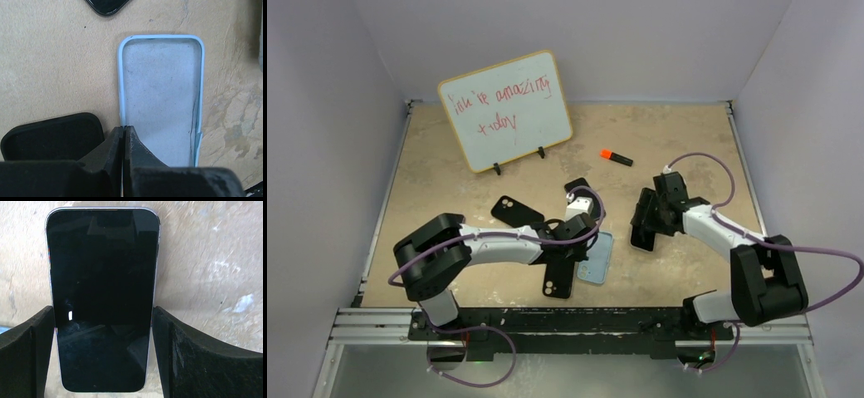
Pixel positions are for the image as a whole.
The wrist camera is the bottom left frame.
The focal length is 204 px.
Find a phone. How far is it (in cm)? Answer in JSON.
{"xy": [103, 276], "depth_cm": 13.4}
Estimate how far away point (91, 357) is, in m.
0.157
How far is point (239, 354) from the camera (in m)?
0.062
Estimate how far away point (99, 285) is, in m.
0.136
